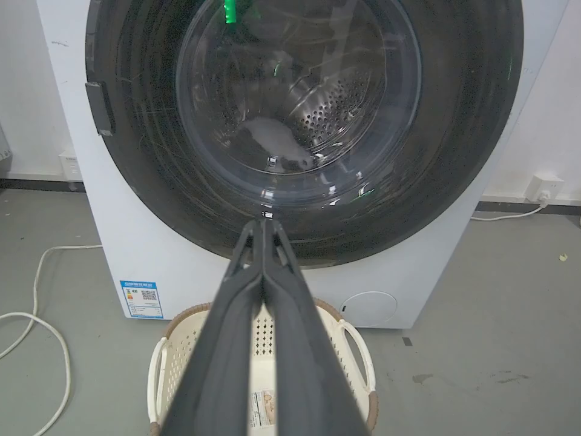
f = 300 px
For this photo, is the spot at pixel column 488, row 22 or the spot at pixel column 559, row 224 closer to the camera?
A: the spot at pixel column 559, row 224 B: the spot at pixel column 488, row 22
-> B
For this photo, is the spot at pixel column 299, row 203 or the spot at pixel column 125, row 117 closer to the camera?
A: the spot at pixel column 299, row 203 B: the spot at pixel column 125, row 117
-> B
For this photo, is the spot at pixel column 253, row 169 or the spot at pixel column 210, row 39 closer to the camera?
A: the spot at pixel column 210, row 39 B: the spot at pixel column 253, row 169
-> A
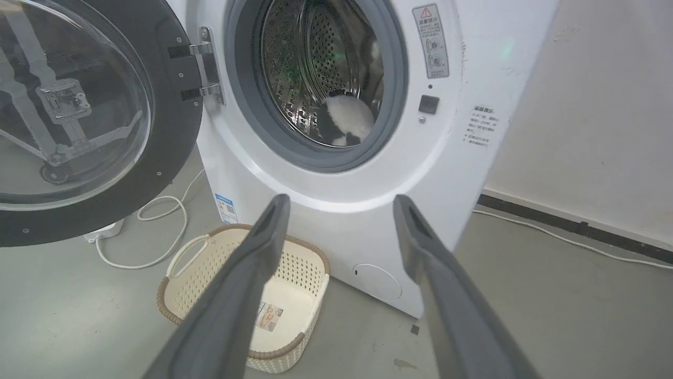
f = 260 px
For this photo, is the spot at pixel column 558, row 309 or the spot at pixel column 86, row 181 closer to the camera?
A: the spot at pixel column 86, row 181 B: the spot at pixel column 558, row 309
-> A
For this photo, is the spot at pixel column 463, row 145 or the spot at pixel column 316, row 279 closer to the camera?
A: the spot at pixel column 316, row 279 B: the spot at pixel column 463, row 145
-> B
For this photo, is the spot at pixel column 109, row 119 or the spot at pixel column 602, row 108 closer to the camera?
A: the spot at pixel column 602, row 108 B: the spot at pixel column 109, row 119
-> B
